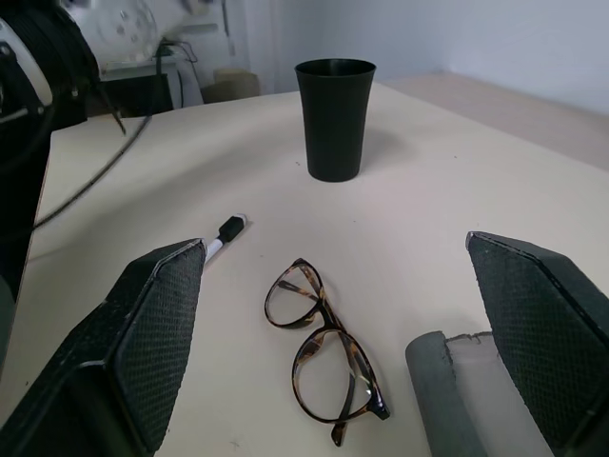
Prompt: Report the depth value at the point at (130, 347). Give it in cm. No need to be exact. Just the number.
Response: 6

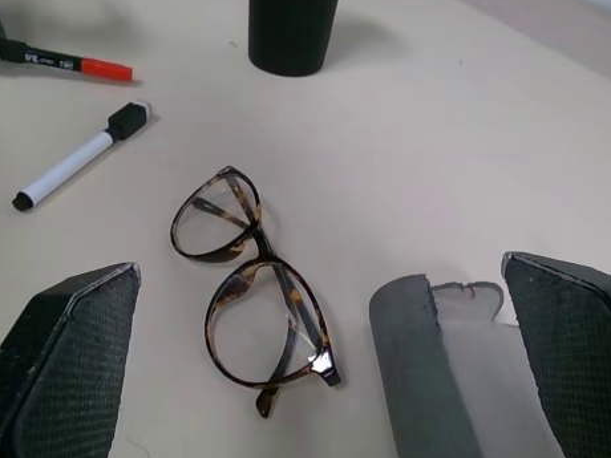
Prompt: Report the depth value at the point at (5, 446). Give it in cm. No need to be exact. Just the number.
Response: 5

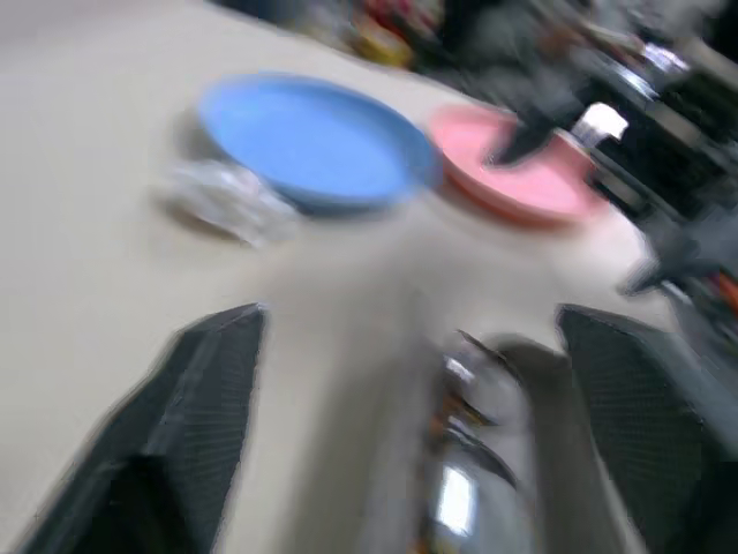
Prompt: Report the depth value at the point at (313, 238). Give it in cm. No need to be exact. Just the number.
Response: 31

